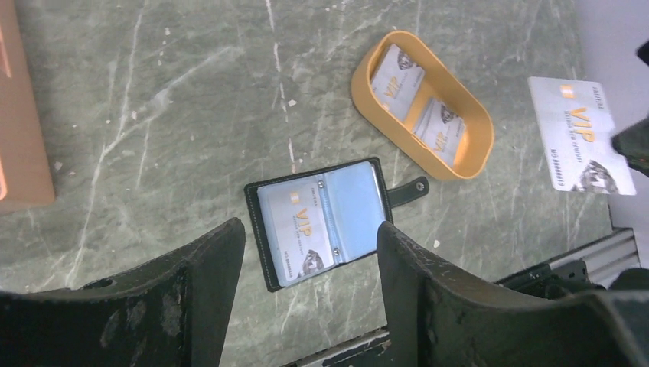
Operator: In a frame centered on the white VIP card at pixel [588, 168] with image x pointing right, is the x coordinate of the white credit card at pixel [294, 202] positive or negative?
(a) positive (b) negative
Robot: b
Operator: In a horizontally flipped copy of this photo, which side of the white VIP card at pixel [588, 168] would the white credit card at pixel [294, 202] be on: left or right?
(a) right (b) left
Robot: a
